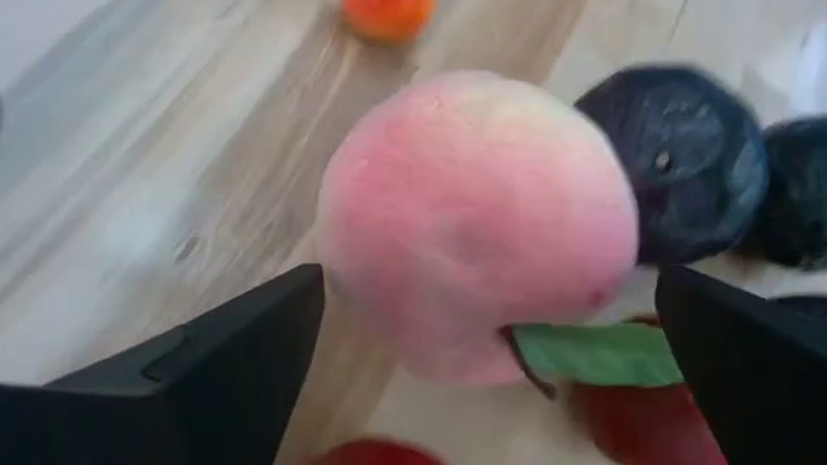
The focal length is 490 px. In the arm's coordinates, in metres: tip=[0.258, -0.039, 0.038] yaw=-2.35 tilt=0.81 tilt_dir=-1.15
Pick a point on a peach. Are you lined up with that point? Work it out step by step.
Peach: at (475, 223)
Spot straight below the gripper: (500, 285)
Gap right in the picture ≈ -0.013 m
Gap up in the picture ≈ 0.006 m
Picture right, in the arm's axes = (cos(yaw), sin(yaw)) = (cos(-2.35), sin(-2.35)) = (-0.703, -0.711)
Picture up, in the arm's axes = (-sin(yaw), cos(yaw)) = (0.711, -0.703)
Move = gap right × picture right + gap up × picture up = -0.013 × (-0.703, -0.711) + 0.006 × (0.711, -0.703) = (0.013, 0.005) m
New position = tip + move = (0.258, -0.039) + (0.013, 0.005) = (0.271, -0.034) m
Length of the move = √(0.013² + 0.005²) = 0.014 m
Lined up (within 0.02 m)? 0.014 < 0.02, so yes
